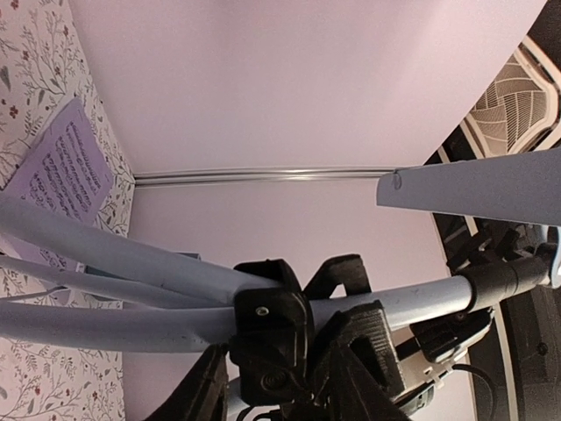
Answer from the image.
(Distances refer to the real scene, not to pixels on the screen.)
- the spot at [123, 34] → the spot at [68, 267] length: 414 mm
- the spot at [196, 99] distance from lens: 608 mm
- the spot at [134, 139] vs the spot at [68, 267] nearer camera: the spot at [68, 267]
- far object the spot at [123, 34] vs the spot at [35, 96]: the spot at [123, 34]
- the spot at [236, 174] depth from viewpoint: 867 mm
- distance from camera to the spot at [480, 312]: 149 mm
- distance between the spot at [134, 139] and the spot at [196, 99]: 205 mm
